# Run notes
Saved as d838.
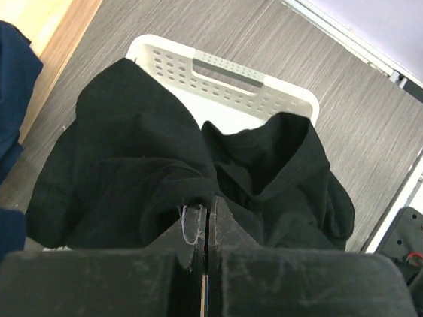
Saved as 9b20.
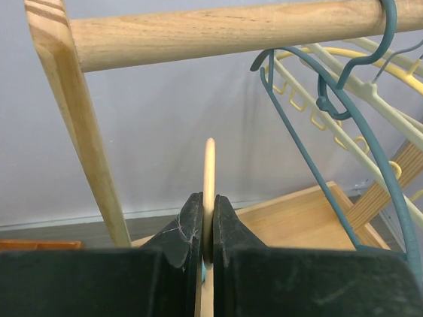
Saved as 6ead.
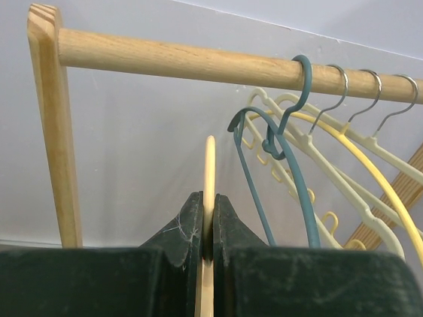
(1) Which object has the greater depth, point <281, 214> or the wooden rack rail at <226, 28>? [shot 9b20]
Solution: Point <281, 214>
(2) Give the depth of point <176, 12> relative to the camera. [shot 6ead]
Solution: Roughly 0.478m
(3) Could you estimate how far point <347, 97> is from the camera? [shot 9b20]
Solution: Roughly 0.274m
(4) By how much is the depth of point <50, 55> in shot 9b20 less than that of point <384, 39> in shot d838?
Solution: 0.315m
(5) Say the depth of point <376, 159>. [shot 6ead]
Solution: Roughly 0.653m
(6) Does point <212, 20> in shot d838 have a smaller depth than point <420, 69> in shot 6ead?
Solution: Yes
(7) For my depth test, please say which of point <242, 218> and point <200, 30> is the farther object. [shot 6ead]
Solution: Point <242, 218>
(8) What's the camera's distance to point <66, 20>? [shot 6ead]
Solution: Roughly 0.474m
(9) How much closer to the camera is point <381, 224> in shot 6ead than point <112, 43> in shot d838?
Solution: 0.145m
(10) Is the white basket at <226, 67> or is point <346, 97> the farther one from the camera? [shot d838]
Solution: Point <346, 97>
